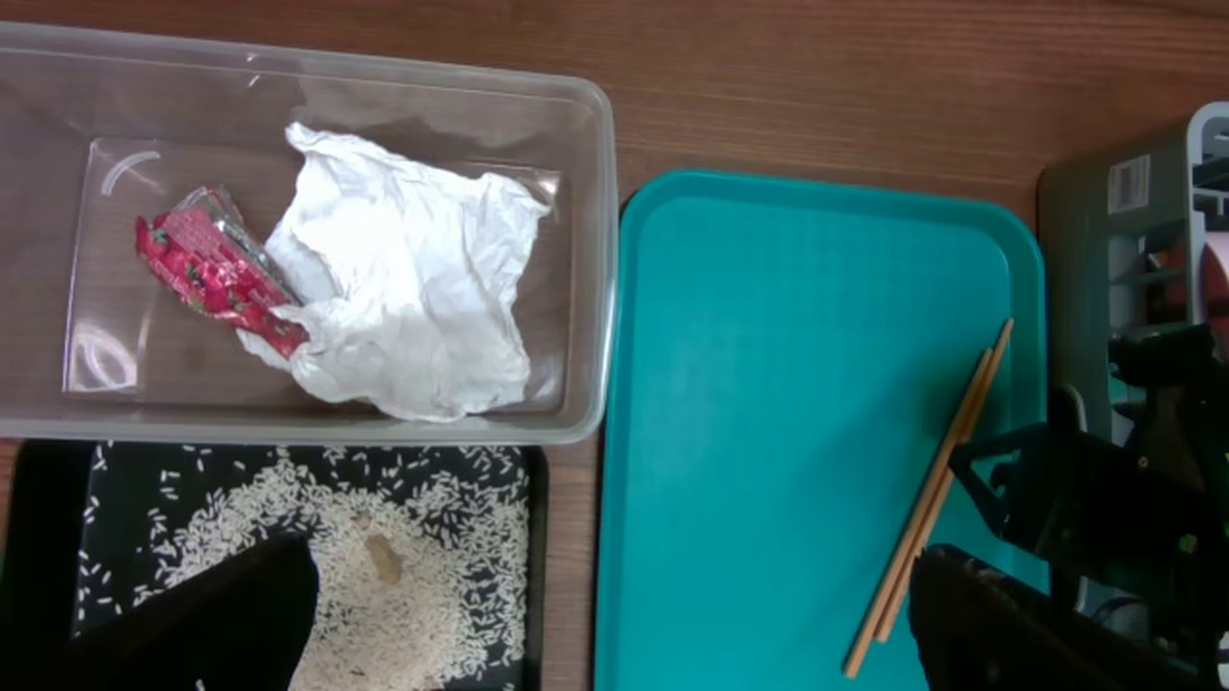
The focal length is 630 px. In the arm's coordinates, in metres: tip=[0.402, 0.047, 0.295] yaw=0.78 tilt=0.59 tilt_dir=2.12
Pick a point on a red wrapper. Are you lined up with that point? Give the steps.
Red wrapper: pixel (202, 256)
Going straight down, the gripper lands at: (542, 458)
Gap right in the image ≈ -0.192 m
Gap up in the image ≈ 0.112 m
Image right, in the arm's axes = (cos(yaw), sin(yaw)) = (cos(0.78), sin(0.78)) = (0.711, 0.703)
Image up, in the arm's axes = (-sin(yaw), cos(yaw)) = (-0.703, 0.711)
Move = gap right × image right + gap up × image up = -0.192 × (0.711, 0.703) + 0.112 × (-0.703, 0.711) = (-0.215, -0.055) m
New position = tip + move = (0.402, 0.047) + (-0.215, -0.055) = (0.187, -0.008) m
Length of the move = √((-0.215)² + (-0.055)²) = 0.222 m
Lined up (within 0.02 m)? 0.222 ≥ 0.02, so no
